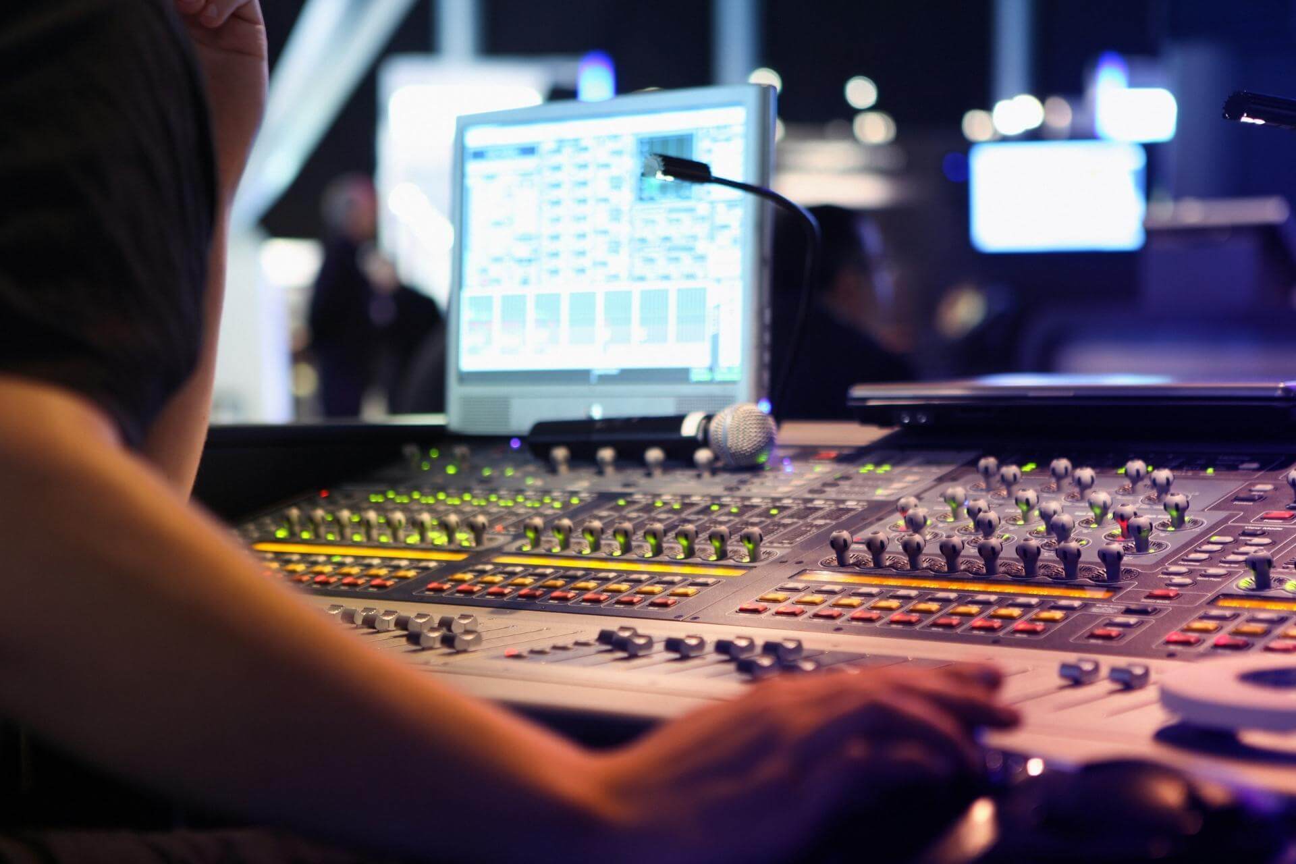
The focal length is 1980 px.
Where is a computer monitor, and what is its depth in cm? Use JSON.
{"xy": [607, 259], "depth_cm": 163.4}
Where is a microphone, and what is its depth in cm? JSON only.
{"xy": [664, 433], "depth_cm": 155.8}
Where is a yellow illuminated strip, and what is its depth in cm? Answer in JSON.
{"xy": [959, 586], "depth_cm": 118.9}
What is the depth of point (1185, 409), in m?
1.38
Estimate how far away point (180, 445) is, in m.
1.19
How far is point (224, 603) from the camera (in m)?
0.86
